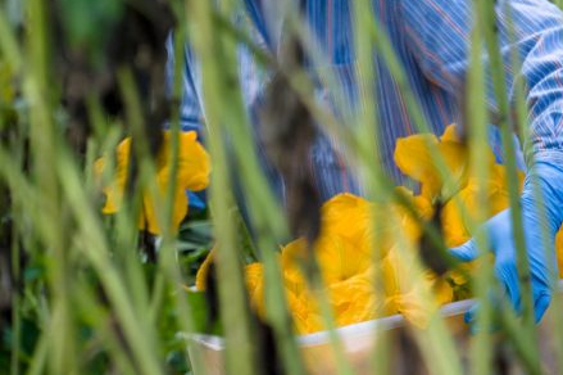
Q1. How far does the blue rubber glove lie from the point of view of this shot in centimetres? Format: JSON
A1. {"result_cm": 229}

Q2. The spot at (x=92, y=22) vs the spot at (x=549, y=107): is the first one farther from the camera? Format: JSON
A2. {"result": false}

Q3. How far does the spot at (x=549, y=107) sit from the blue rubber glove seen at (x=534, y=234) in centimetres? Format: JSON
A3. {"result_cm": 29}

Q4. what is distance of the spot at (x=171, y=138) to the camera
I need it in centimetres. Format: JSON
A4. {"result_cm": 172}

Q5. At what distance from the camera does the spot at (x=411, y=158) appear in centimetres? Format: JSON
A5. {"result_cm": 209}

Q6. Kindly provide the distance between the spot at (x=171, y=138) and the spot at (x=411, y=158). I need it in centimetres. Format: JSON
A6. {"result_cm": 42}

